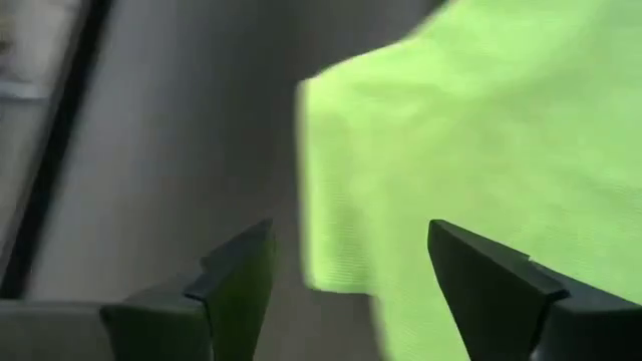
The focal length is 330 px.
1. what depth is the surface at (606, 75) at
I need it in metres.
Approximately 0.206 m.
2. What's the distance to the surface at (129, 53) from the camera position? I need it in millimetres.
It's roughly 344 mm from the lens.
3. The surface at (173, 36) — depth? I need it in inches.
Roughly 13.0 in.
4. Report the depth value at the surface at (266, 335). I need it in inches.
9.4 in, roughly.
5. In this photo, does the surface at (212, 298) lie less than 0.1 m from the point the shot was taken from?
yes
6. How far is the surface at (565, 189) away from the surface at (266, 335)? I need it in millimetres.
Roughly 226 mm.
